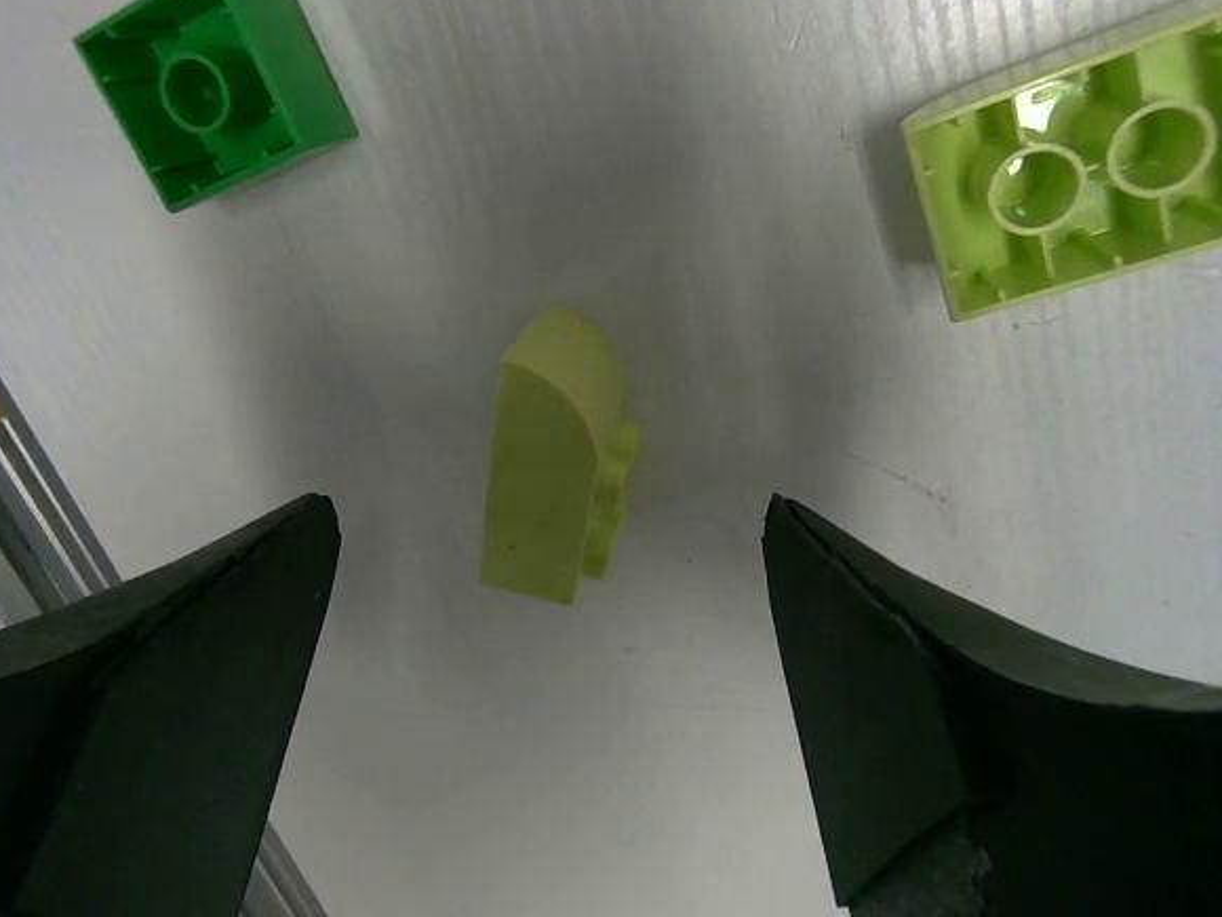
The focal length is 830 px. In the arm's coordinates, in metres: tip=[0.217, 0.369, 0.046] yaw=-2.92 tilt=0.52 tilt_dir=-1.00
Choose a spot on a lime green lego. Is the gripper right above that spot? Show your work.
Lime green lego: pixel (567, 441)
Going straight down, the gripper lands at: (549, 515)
Offset right in the image ≈ 0.004 m
Offset up in the image ≈ 0.015 m
Image right, in the arm's axes = (cos(yaw), sin(yaw)) = (cos(-2.92), sin(-2.92)) = (-0.976, -0.220)
Image up, in the arm's axes = (-sin(yaw), cos(yaw)) = (0.220, -0.976)
Move = offset right * image right + offset up * image up = 0.004 * (-0.976, -0.220) + 0.015 * (0.220, -0.976) = (-0.001, -0.016) m
Target = tip + move = (0.217, 0.369) + (-0.001, -0.016) = (0.216, 0.353) m
Distance to move = sqrt((-0.001)^2 + (-0.016)^2) = 0.016 m
Lined up (within 0.02 m)? 0.016 < 0.02, so yes
